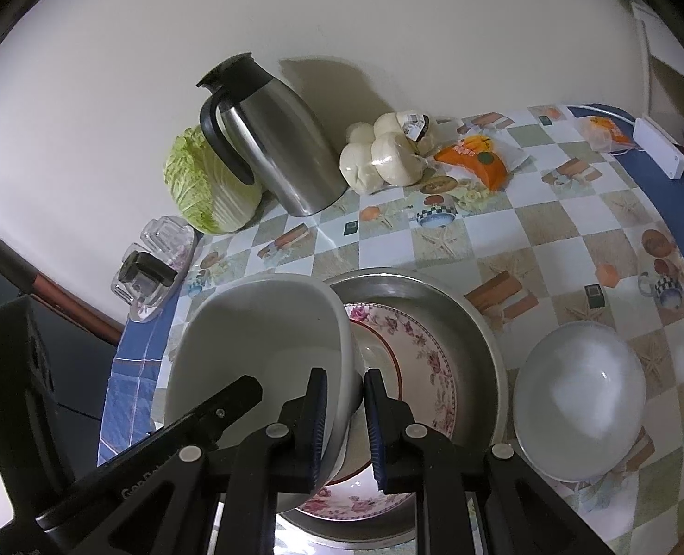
(1) what's the gap in depth from the spot at pixel (379, 283) to the spot at pixel (122, 267)
Report lengths in inches. Roughly is fine. Tell me briefly.
Solution: Roughly 10 inches.
(2) What depth would a depth sensor at the camera report for the spot at pixel (393, 163)? Report lengths in inches. Roughly is fine. Tell me briefly.
Solution: The depth is 14 inches.
(3) So is the spot at pixel (163, 360) further from the camera than 10 inches, would you say? Write 1 for yes and 0 for no.
Solution: 1
(4) What's the as-the-crow-flies distance from the spot at pixel (122, 267) to the spot at pixel (379, 283)? Report lengths in inches. Roughly is fine. Tell me briefly.
Solution: It's about 23 inches.
